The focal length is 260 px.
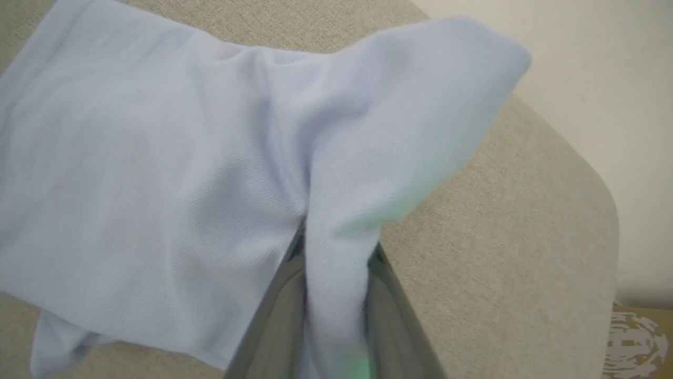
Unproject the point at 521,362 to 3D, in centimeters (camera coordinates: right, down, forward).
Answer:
(15.9, 14.8, 21.2)

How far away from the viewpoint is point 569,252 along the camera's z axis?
264 millimetres

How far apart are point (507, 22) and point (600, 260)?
13.31 inches

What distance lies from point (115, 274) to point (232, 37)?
183 mm

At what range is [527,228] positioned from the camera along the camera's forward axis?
9.80 inches

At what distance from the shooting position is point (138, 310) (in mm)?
103

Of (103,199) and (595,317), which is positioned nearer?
(103,199)

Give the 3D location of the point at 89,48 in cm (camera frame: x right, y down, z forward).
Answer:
(-12.4, -7.1, 12.6)

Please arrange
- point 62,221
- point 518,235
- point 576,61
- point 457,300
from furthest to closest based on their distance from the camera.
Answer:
point 576,61, point 518,235, point 457,300, point 62,221

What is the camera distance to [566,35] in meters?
0.34

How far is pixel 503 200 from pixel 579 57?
28.4cm

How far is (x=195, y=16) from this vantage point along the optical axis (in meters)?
0.20

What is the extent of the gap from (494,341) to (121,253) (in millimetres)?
260

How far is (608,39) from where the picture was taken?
0.31 meters

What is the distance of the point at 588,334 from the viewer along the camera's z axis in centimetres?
25.0

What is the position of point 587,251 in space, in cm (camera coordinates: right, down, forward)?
(28.2, 7.0, 27.8)

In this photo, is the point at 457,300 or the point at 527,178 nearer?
the point at 457,300

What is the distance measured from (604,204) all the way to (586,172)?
0.05m

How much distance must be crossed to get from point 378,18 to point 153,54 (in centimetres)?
22.0

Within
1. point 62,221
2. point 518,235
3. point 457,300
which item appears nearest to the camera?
point 62,221

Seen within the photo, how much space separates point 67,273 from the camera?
4.13 inches

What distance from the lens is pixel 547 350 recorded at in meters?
0.23

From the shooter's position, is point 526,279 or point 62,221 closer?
point 62,221
